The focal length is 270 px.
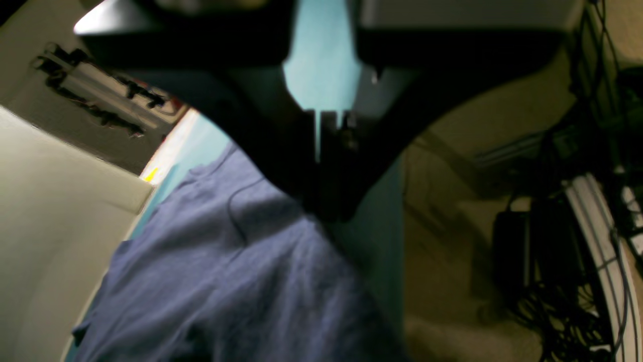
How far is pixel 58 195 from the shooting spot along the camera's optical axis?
623mm

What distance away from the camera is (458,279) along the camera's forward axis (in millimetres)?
625

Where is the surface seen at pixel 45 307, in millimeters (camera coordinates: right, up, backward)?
(-576, -263, -554)

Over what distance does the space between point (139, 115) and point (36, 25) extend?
87.87 inches

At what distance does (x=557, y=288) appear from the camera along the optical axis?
1.607ft

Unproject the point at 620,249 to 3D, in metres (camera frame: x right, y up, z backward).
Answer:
(0.512, -0.116, -0.454)

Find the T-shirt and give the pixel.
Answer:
(241, 262)

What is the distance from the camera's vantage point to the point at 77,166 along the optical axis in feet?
2.182

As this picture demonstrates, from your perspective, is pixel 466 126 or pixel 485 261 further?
pixel 466 126

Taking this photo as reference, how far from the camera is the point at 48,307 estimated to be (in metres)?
0.558

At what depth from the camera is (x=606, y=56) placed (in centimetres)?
54.3

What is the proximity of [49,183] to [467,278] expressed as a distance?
968 millimetres

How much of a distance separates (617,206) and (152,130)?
198.4 cm

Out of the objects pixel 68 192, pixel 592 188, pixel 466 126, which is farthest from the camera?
pixel 466 126

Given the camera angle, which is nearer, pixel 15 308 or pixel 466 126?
pixel 15 308

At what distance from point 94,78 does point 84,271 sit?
1332 mm

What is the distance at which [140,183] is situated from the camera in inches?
29.93

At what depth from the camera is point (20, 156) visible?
58.7 cm
